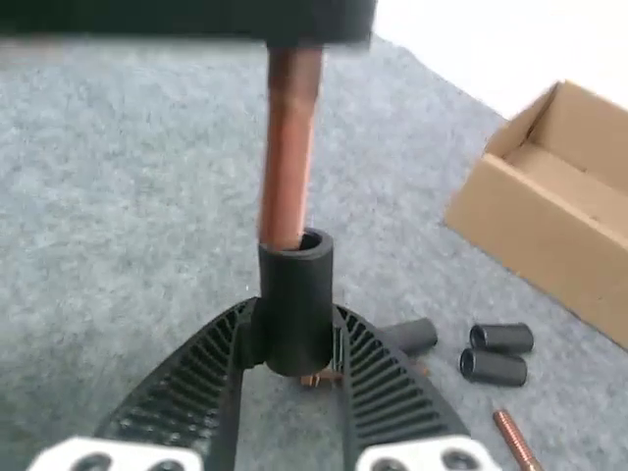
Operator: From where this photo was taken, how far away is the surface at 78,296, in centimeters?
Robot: 24.8 centimeters or so.
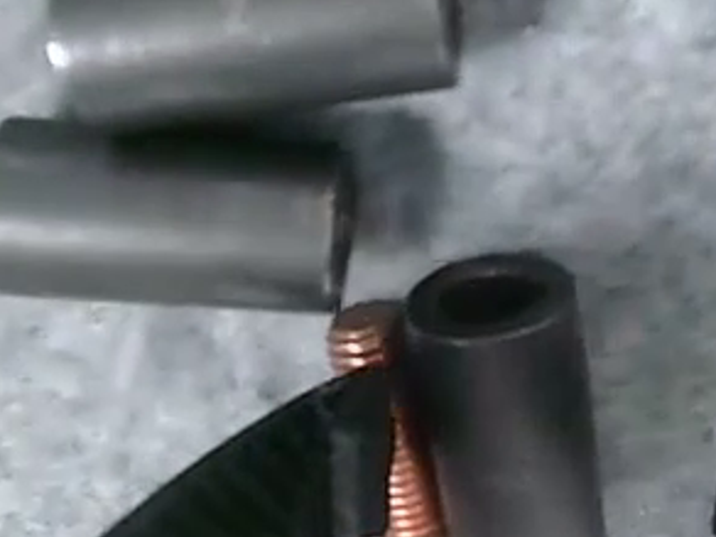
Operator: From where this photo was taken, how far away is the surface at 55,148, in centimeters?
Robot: 10.7 centimeters or so.
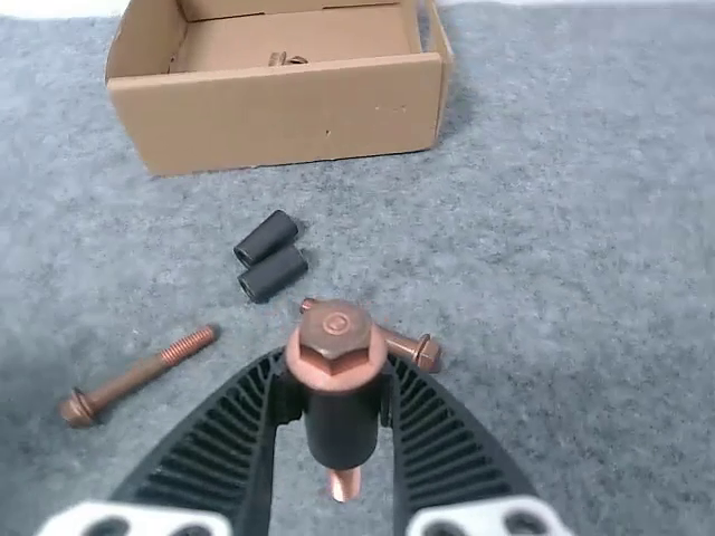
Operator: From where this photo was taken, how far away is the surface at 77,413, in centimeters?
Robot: 22.8 centimeters or so.
